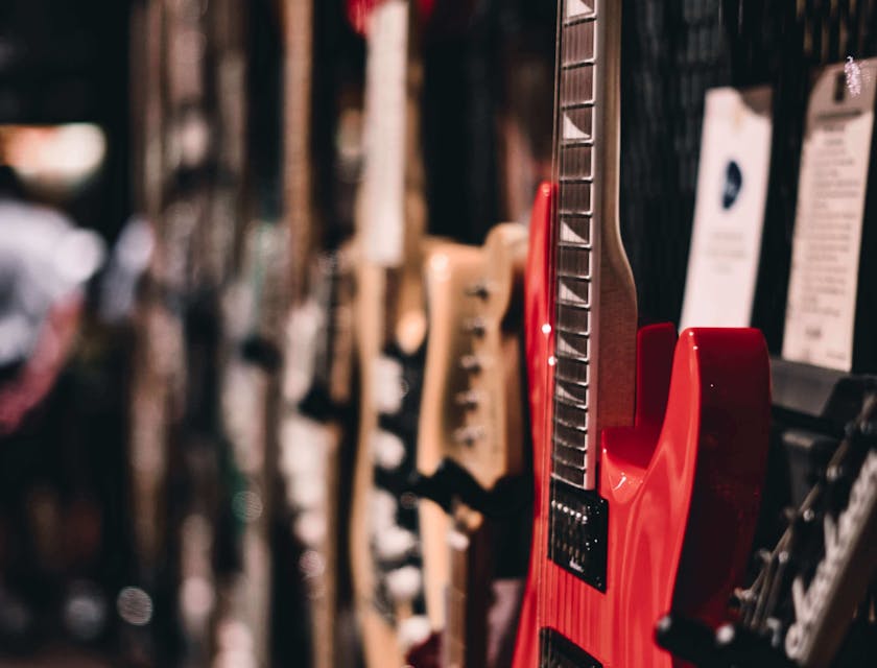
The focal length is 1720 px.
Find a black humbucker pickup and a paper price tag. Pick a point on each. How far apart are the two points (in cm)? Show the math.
Black humbucker pickup: pixel (578, 532), depth ≈ 78.5 cm
Paper price tag: pixel (728, 208), depth ≈ 85.6 cm
Gap across the image ≈ 17.3 cm
Depth gap = 85.6 - 78.5 = 7.1 cm
Distance = sqrt(gap across the image^2 + depth gap^2) = sqrt(17.3^2 + 7.1^2) = 18.7 cm
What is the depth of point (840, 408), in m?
0.787
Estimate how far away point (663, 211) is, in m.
0.857
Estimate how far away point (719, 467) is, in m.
0.704
